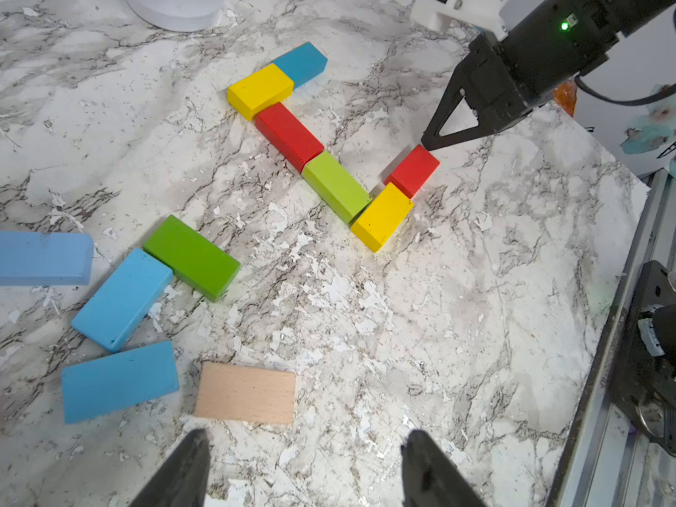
Input: Is the gap between the camera and the surface at x=552, y=176 smaller than 30 centimetres?
Output: No
Input: Is the gap between the camera and the tan wooden block @ x=245, y=392 smaller than 10 centimetres?
Output: No
Input: Is the gap between the camera and the surface at x=504, y=43 smaller than 10 centimetres?
Output: No
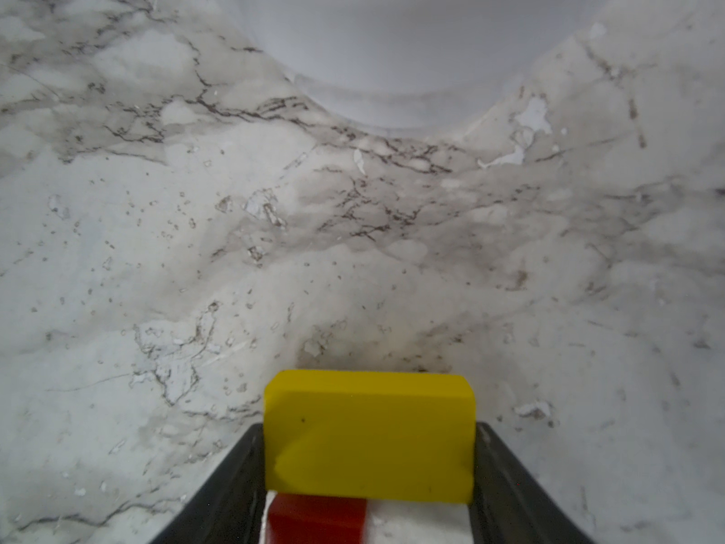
Input: Is the gap between the camera and the yellow block @ x=369, y=434 smaller than 4 centimetres?
Output: No
Input: Is the gap between the camera and the surface at x=396, y=211 smaller than 17 centimetres?
Output: Yes
Input: Is the gap between the camera and the surface at x=561, y=142 smaller than 20 centimetres?
Output: Yes
